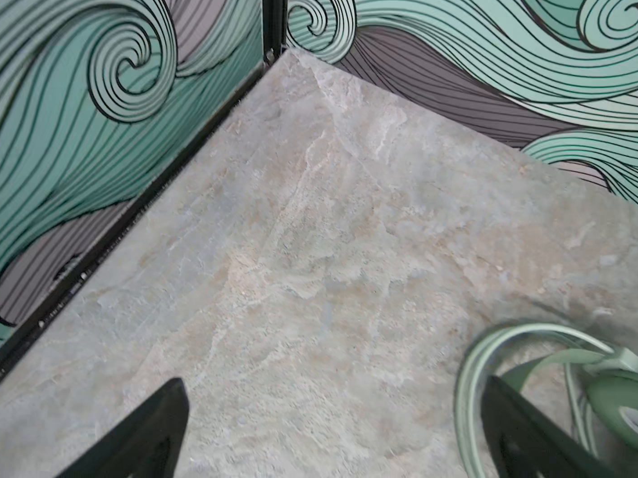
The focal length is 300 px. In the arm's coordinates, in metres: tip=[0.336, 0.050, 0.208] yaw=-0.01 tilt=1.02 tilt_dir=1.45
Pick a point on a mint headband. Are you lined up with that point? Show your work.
Mint headband: pixel (469, 387)
Going straight down, the gripper lands at: (289, 406)
Gap right in the image ≈ 0.173 m
Gap up in the image ≈ 0.013 m
Image right, in the arm's axes = (cos(yaw), sin(yaw)) = (cos(-0.01), sin(-0.01)) = (1.000, -0.010)
Image up, in the arm's axes = (-sin(yaw), cos(yaw)) = (0.010, 1.000)
Move = gap right × image right + gap up × image up = 0.173 × (1.000, -0.010) + 0.013 × (0.010, 1.000) = (0.173, 0.011) m
Target = tip + move = (0.336, 0.050) + (0.173, 0.011) = (0.509, 0.061) m
Length of the move = √(0.173² + 0.011²) = 0.173 m
Lined up (within 0.02 m)? 0.173 ≥ 0.02, so no
